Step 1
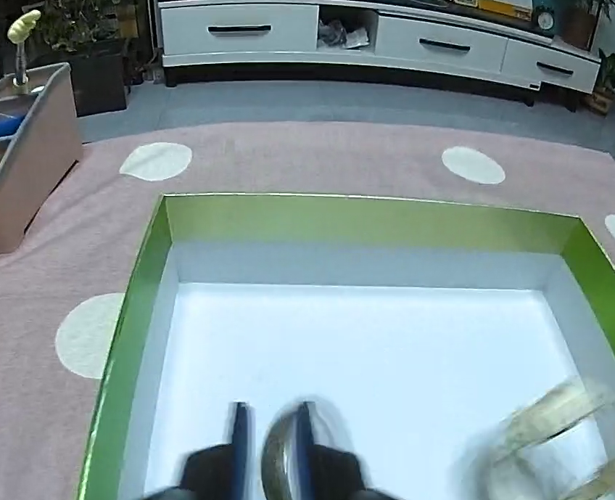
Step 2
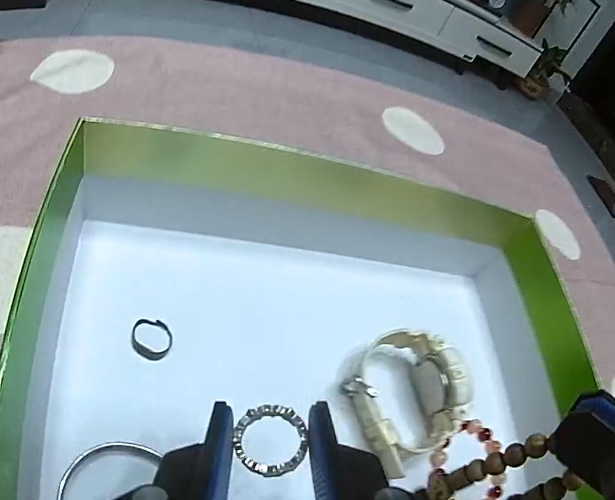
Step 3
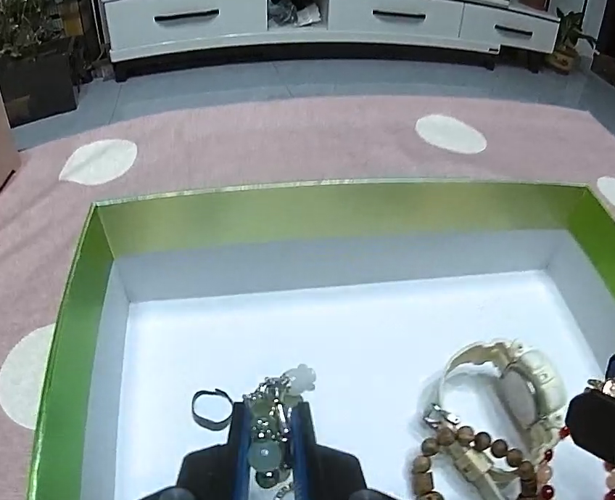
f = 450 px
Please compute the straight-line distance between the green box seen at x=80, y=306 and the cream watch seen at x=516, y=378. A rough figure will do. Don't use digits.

nineteen centimetres

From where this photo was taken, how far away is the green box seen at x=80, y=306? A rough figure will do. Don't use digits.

sixteen centimetres

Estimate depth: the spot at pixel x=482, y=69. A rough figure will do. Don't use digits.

one hundred eighty-nine centimetres

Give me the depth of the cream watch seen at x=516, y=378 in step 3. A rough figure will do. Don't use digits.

eighteen centimetres

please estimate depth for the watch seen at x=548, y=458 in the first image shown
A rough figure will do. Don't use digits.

twenty-one centimetres

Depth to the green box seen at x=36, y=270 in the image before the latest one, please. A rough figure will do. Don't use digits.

fourteen centimetres

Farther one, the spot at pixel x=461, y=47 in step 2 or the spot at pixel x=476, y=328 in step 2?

the spot at pixel x=461, y=47 in step 2

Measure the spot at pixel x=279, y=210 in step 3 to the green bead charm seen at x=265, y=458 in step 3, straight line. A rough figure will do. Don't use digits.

twelve centimetres

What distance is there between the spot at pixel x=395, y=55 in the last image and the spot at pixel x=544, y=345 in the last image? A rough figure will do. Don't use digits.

one hundred eighty-two centimetres

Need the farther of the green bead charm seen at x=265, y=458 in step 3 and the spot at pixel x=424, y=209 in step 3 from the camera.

the spot at pixel x=424, y=209 in step 3

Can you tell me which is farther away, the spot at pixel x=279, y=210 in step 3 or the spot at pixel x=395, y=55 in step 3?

the spot at pixel x=395, y=55 in step 3

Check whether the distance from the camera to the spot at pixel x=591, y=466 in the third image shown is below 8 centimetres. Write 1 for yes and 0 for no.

0

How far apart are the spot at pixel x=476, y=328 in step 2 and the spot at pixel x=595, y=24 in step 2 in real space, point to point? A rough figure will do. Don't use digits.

two hundred seventy-nine centimetres

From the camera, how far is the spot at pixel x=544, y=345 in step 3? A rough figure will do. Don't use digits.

twenty-three centimetres

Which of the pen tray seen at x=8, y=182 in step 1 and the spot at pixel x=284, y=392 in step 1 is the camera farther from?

the pen tray seen at x=8, y=182 in step 1

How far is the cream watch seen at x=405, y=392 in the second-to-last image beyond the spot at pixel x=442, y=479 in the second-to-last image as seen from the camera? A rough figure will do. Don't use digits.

seven centimetres

